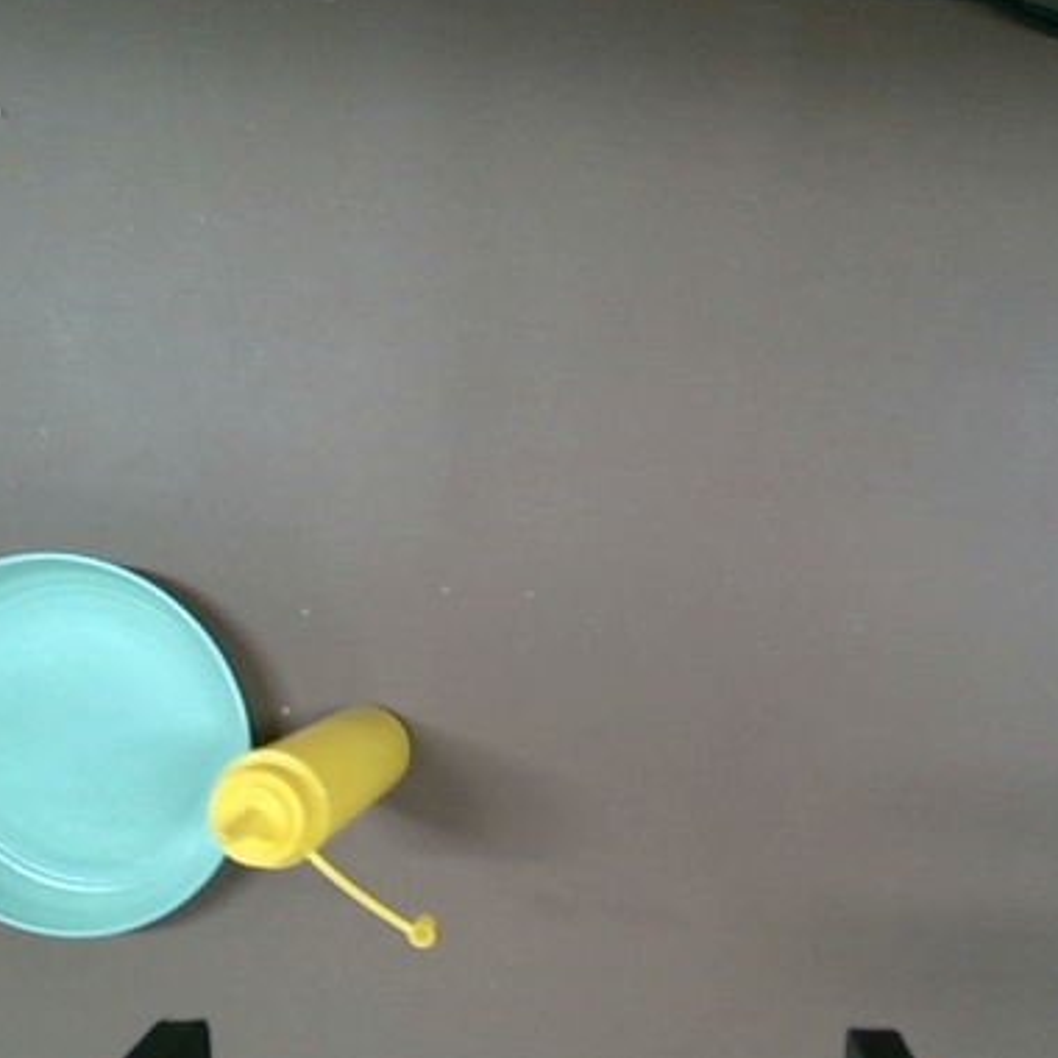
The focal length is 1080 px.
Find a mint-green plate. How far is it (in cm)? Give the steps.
Position in the image: (59, 722)
Edge pixels: (14, 924), (100, 564)
Apparent span = √((100 − 14)² + (924 − 564)²) = 370 px
Physical span ≈ 19.5 cm
Depth = focal length × physical span ÷ apparent span = 1080 × 19.5 ÷ 370 = 56.9 cm
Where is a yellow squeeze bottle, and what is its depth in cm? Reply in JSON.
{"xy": [282, 800], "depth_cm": 41.1}
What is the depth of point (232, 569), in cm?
55.2
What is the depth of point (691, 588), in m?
0.538
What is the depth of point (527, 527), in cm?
54.0
